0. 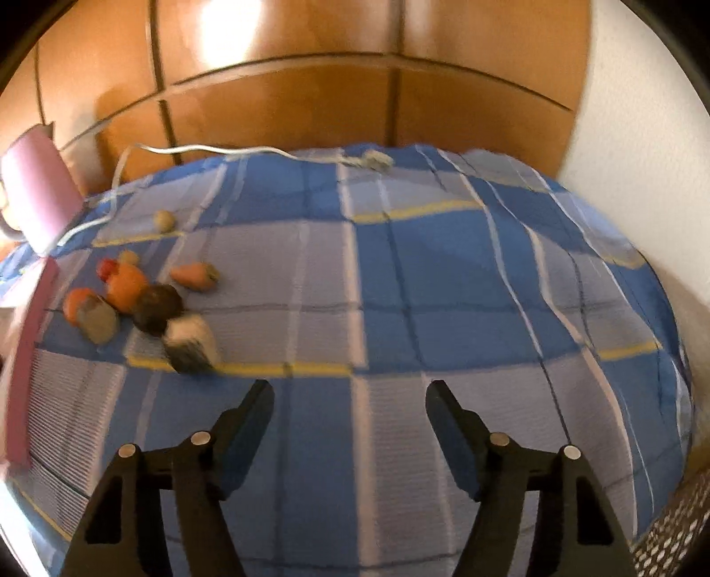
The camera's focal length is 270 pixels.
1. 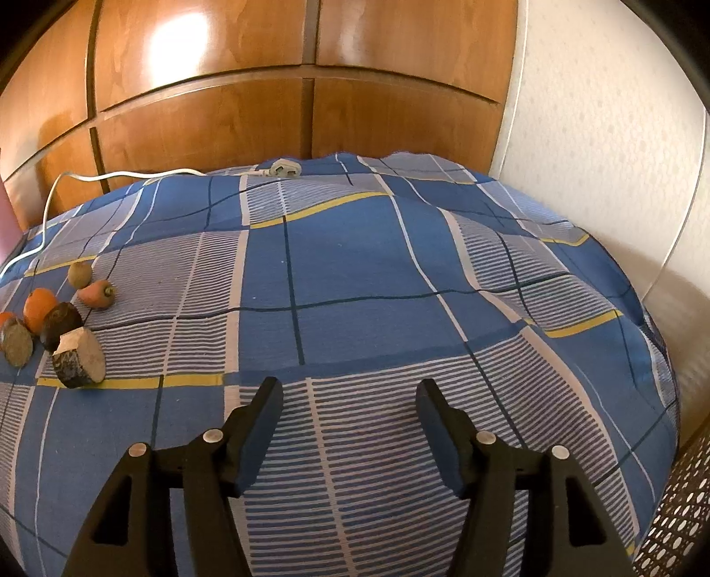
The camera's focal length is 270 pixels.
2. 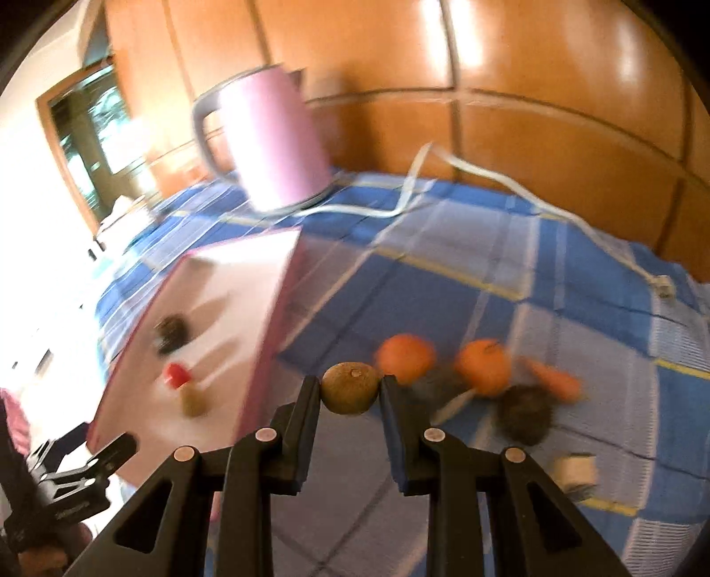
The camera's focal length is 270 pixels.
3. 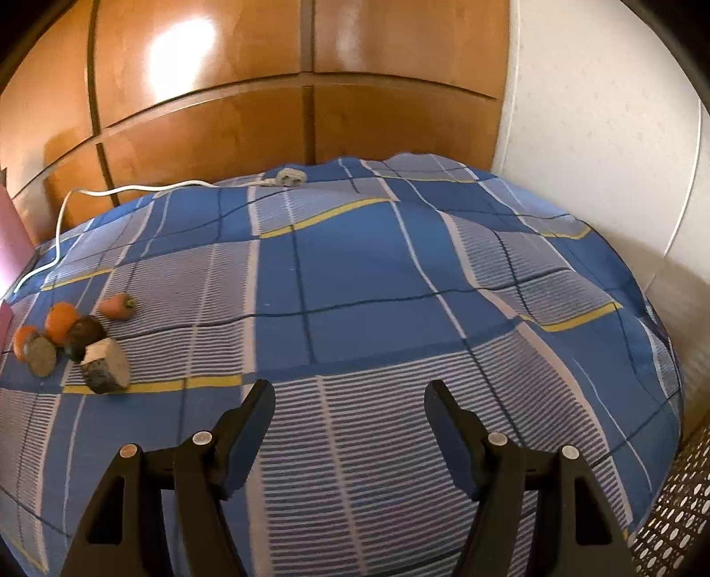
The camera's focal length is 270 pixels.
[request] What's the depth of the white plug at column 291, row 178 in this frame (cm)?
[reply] about 31.3 centimetres
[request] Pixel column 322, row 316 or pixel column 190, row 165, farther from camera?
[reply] pixel column 190, row 165
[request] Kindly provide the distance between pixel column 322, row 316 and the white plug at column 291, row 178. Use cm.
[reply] about 22.5 centimetres
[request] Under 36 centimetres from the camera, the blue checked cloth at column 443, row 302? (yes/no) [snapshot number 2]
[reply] yes
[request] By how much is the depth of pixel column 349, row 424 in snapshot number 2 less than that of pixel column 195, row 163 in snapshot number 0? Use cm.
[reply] 17.9 centimetres
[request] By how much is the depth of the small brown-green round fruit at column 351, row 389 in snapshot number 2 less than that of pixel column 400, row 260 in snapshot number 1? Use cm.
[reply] 9.9 centimetres
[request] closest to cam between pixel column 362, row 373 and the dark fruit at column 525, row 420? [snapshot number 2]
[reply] pixel column 362, row 373
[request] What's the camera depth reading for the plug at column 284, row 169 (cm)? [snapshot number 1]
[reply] about 29.6 centimetres
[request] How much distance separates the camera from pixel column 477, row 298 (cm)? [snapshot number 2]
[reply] about 23.3 centimetres
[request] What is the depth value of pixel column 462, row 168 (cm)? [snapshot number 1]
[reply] about 40.3 centimetres
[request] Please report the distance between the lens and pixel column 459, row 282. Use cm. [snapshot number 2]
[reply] about 25.0 centimetres
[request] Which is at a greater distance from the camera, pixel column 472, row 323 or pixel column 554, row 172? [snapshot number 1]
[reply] pixel column 554, row 172
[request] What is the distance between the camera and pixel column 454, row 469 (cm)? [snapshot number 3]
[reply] about 7.1 centimetres
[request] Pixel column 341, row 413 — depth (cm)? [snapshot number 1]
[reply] about 11.8 centimetres
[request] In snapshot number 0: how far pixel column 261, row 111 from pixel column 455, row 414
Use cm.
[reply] about 47.3 centimetres
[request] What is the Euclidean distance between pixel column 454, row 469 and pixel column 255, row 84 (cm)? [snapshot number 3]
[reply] about 49.9 centimetres
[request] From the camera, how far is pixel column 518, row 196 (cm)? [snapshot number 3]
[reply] about 34.8 centimetres
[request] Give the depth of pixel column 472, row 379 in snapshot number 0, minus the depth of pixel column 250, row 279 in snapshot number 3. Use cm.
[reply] -5.1 centimetres
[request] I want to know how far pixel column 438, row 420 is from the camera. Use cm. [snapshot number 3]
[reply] about 9.1 centimetres
